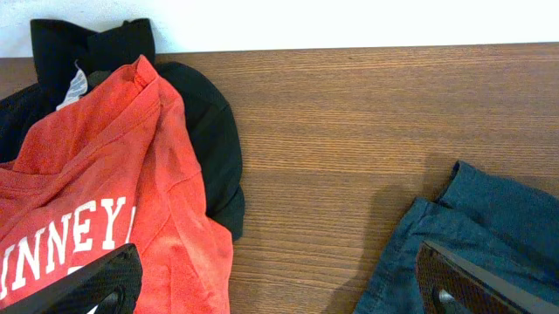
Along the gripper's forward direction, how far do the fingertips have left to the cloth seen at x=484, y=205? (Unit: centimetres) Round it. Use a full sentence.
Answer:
Measured along the approach axis, the fingertips are short of the cloth seen at x=484, y=205 by 13cm.
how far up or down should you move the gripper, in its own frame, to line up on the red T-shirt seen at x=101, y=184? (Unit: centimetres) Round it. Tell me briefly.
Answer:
It's 6cm down.
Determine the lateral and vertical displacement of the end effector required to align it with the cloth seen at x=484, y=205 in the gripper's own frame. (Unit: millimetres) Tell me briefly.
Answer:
Go 178mm to the right and 72mm down.
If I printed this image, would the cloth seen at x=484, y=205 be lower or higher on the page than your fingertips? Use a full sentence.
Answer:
In the image, the cloth seen at x=484, y=205 appears higher than the fingertips.
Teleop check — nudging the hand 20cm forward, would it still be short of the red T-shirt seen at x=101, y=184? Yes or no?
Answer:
no
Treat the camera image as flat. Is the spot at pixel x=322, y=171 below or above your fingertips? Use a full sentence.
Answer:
In the camera image, the spot at pixel x=322, y=171 is above the fingertips.
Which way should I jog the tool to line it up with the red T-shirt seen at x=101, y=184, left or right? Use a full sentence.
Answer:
For alignment with the red T-shirt seen at x=101, y=184, the direction of travel is left.
